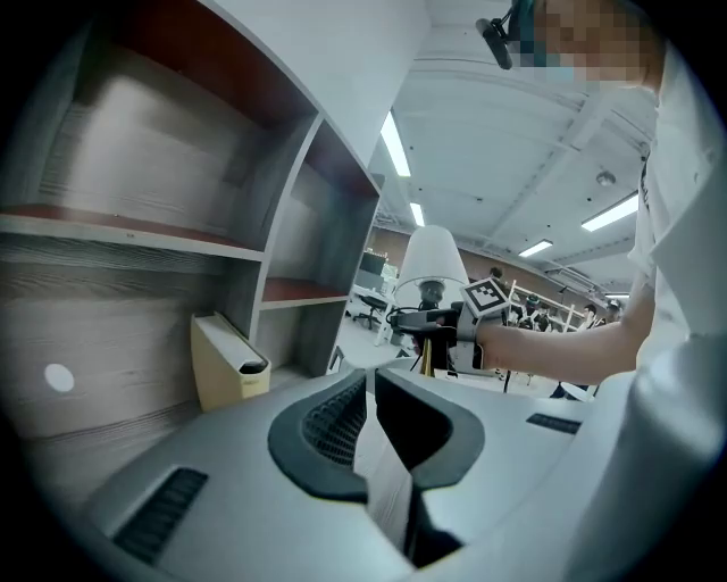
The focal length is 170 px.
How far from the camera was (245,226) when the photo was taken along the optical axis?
214mm

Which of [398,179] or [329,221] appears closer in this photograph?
[329,221]

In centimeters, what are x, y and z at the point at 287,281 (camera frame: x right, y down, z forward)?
(-18.2, -1.6, 38.0)

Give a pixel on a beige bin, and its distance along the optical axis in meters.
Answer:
[226,365], 0.159 meters

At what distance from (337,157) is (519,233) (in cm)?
411.7

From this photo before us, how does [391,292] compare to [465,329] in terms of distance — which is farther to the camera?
[391,292]

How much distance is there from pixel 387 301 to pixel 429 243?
6.936ft

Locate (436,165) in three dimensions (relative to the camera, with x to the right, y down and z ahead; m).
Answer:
(1.039, -1.800, 2.088)

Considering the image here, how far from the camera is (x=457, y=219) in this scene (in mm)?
3507

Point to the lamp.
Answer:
(434, 256)

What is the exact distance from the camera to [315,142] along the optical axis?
0.244 metres

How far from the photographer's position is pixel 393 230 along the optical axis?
14.706ft

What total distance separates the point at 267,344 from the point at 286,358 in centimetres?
11.2

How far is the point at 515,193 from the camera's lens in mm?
1872

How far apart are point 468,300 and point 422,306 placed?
0.322ft

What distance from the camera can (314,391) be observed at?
76 millimetres

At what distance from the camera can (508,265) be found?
12.265 ft

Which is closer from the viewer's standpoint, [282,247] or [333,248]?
[282,247]

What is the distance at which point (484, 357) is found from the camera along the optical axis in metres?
0.232
